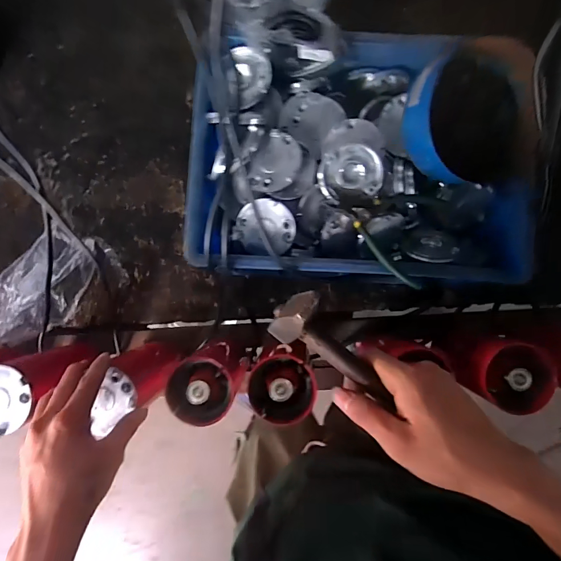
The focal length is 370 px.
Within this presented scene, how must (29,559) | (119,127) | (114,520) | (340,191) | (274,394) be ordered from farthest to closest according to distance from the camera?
(114,520)
(119,127)
(340,191)
(274,394)
(29,559)

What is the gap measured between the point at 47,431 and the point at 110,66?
1.830 feet

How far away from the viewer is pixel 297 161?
1.468 ft

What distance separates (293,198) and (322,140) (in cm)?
8.0

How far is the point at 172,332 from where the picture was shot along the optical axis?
0.591 m

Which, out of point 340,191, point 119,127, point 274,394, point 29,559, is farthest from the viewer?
point 119,127

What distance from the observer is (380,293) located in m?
0.583

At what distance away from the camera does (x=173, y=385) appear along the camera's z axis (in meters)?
0.413

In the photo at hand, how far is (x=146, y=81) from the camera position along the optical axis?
58.5 cm

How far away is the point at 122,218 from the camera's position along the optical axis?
59.5 cm

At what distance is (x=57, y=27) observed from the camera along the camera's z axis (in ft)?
2.060

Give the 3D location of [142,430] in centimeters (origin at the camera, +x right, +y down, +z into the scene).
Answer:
(-50.3, 54.9, 134.8)

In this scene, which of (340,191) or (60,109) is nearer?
(340,191)

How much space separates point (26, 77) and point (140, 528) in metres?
1.460

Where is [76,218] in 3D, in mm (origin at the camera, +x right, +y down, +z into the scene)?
(-331, -101, 599)

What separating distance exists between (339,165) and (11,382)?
446mm

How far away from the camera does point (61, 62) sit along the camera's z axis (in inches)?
24.65

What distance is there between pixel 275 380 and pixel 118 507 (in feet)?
4.301

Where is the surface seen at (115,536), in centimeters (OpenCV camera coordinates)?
(-59.3, 91.9, 132.7)

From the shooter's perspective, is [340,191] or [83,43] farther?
[83,43]

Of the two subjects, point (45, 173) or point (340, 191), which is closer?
point (340, 191)

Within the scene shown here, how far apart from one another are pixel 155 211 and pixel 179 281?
120 mm

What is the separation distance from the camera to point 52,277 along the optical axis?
0.556 meters
